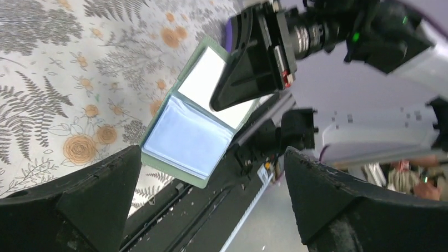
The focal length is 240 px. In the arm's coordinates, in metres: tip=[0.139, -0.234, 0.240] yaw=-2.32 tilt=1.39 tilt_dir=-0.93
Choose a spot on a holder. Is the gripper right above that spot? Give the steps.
Holder: at (188, 141)
Spot straight below the gripper: (87, 193)
Gap right in the picture ≈ 0.061 m
Gap up in the picture ≈ 0.051 m
Picture right, in the arm's axes = (cos(yaw), sin(yaw)) = (cos(-2.32), sin(-2.32)) = (-0.681, -0.732)
Picture up, in the arm's axes = (-sin(yaw), cos(yaw)) = (0.732, -0.681)
Move = gap right × picture right + gap up × picture up = 0.061 × (-0.681, -0.732) + 0.051 × (0.732, -0.681) = (-0.004, -0.079) m
New position = tip + move = (0.139, -0.234) + (-0.004, -0.079) = (0.135, -0.313) m
Distance to move = √((-0.004)² + (-0.079)²) = 0.079 m
Lined up (within 0.02 m)? 0.079 ≥ 0.02, so no
